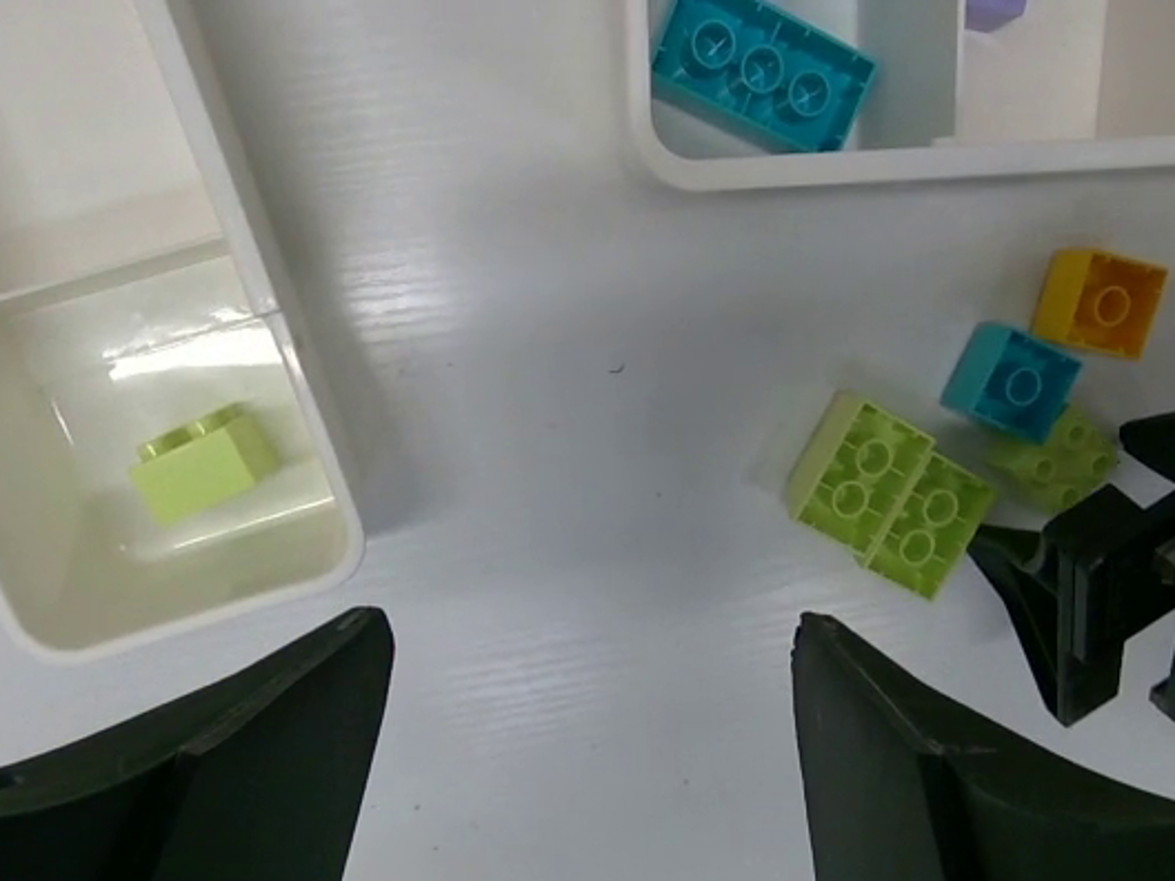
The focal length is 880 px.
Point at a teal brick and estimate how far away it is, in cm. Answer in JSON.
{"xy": [762, 61], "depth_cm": 26.0}
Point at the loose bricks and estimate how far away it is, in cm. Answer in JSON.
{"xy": [894, 493], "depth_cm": 29.9}
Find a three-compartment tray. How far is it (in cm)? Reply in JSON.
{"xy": [945, 160], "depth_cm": 20.2}
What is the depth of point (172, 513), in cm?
25.6
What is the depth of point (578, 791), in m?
0.34
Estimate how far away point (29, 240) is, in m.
0.26
